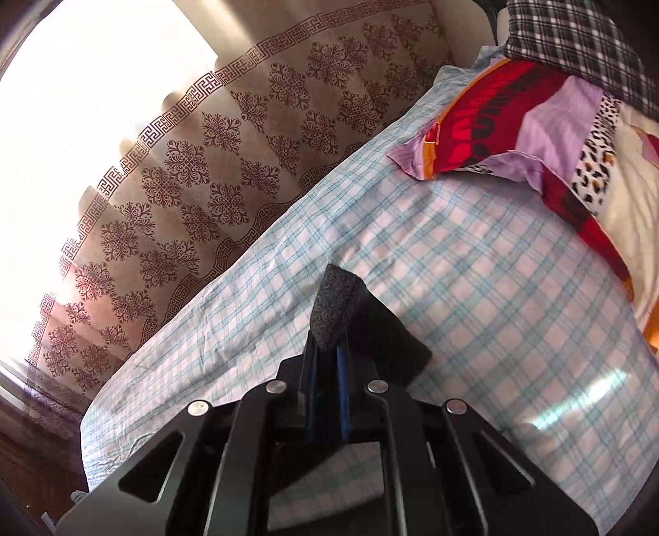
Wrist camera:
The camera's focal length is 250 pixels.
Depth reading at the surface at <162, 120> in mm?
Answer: 417 mm
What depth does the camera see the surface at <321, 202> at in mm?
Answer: 377 mm
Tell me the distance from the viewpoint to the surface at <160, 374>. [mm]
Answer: 383 mm
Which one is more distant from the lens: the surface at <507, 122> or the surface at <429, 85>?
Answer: The surface at <429, 85>
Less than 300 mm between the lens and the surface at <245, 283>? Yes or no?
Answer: No
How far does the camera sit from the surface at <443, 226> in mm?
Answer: 268 mm
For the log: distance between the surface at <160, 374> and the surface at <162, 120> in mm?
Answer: 555 mm
